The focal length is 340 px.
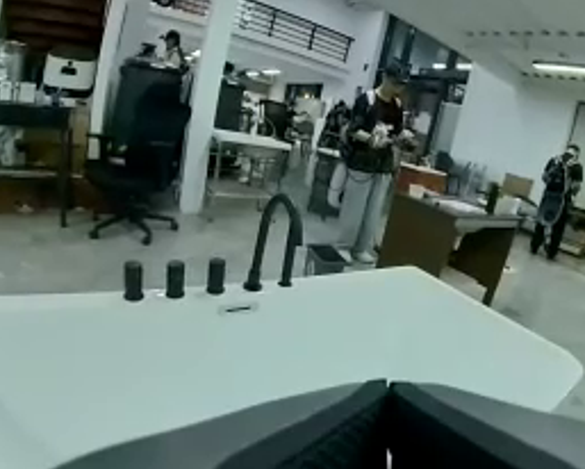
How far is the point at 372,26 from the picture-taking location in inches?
218.83

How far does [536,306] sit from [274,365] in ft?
9.32

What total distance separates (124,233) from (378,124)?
211.1 centimetres

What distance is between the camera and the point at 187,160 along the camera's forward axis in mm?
3266

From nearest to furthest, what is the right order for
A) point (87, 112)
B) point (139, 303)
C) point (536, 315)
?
point (139, 303) → point (536, 315) → point (87, 112)

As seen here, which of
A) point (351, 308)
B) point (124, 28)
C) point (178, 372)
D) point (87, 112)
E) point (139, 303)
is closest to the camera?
point (178, 372)

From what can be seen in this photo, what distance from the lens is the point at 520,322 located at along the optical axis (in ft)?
7.48

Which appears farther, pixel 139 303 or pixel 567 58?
pixel 567 58

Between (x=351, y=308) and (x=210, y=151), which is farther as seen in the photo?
(x=210, y=151)

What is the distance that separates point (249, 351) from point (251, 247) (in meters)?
2.14

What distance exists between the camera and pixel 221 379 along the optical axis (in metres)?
0.71

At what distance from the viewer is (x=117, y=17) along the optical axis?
9.254 feet

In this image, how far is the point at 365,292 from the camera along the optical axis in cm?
109.1

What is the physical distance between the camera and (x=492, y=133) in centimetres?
479.6

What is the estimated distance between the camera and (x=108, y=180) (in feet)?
8.16

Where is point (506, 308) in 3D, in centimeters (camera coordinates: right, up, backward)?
(175.2, -65.5, -248.3)

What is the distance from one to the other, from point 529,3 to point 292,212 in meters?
3.94

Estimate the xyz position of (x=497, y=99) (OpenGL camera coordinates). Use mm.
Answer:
(3235, 2230, -4652)

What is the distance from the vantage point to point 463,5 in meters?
3.33

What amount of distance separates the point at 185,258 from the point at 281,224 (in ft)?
4.21

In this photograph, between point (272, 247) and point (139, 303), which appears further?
point (272, 247)

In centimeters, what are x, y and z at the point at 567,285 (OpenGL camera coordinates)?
(310.8, -65.1, -312.7)

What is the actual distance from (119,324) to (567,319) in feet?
10.59
